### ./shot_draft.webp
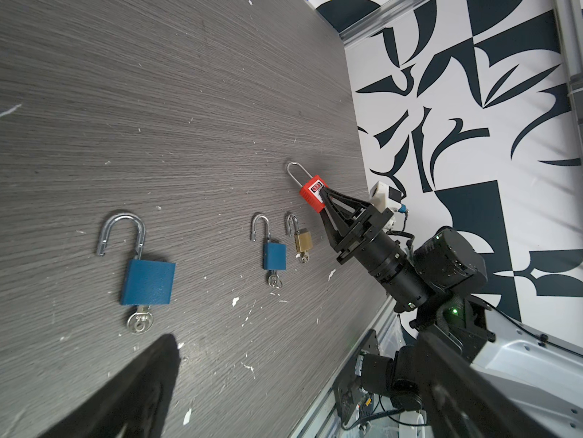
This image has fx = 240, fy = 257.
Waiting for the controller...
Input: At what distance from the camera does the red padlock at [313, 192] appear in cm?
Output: 38.8 centimeters.
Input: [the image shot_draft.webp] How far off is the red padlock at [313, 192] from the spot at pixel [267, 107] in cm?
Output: 14.6 centimeters.
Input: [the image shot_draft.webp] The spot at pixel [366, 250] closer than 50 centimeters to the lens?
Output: Yes.
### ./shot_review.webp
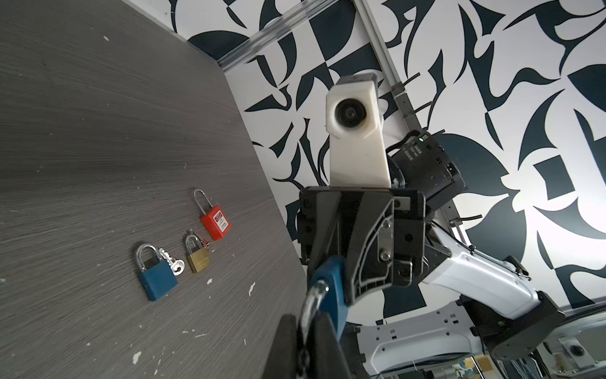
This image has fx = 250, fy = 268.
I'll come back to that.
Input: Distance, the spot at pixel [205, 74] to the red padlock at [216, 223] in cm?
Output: 41.8 centimeters.
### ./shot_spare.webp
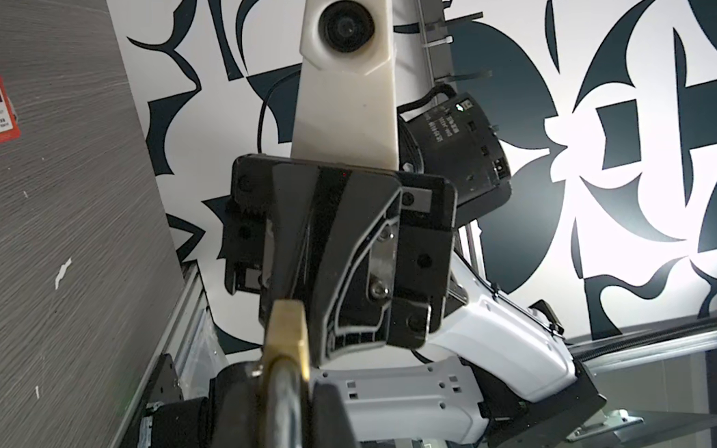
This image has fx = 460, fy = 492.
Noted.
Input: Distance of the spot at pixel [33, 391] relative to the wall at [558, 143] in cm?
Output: 74.2 centimeters.
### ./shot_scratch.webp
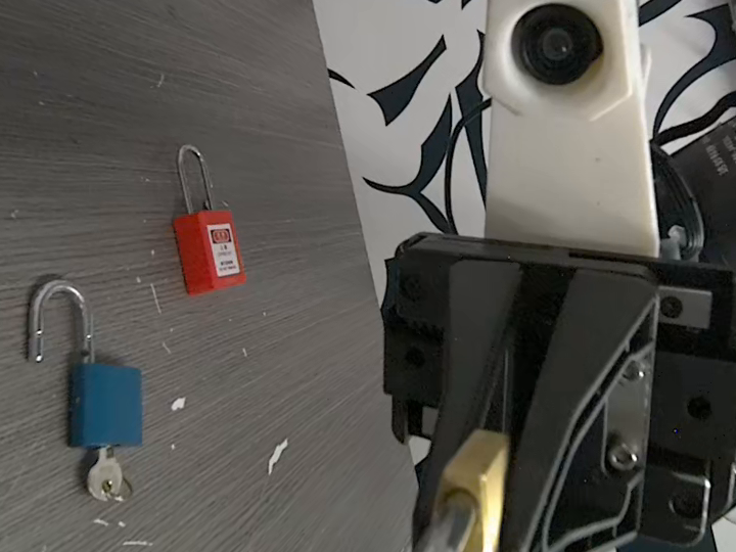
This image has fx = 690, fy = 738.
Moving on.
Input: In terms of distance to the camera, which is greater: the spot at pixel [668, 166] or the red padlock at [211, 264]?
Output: The red padlock at [211, 264].
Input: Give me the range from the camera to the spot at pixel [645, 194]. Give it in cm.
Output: 17.7 centimeters.
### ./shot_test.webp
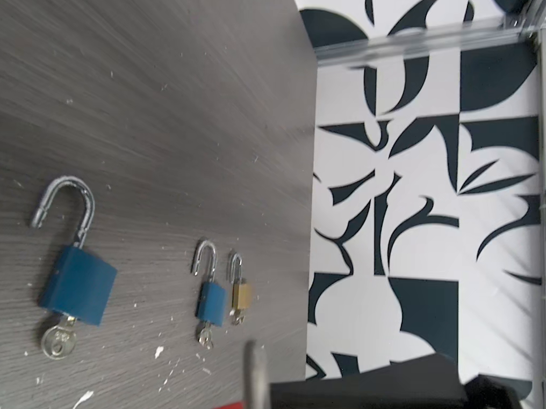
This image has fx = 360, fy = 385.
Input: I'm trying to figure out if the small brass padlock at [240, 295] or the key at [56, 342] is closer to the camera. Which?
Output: The key.
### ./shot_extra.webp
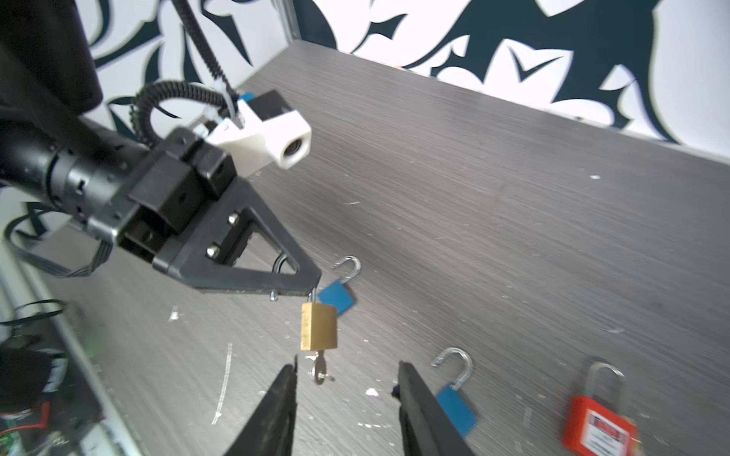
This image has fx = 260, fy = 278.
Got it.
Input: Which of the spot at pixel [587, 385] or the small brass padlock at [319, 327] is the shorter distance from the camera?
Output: The small brass padlock at [319, 327].
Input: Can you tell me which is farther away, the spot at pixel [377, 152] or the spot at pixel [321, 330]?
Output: The spot at pixel [377, 152].
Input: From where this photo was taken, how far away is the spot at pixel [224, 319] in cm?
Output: 34.1 centimeters.
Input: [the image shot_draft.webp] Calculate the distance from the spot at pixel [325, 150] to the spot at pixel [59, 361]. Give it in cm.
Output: 48.2 centimeters.
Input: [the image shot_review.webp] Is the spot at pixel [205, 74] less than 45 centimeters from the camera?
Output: No.
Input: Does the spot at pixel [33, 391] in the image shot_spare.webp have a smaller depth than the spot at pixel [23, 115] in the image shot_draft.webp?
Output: No.
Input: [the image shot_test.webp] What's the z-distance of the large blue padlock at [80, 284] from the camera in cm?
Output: 19.6 centimeters.
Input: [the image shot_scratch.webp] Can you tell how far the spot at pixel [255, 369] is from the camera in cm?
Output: 48.7 centimeters.
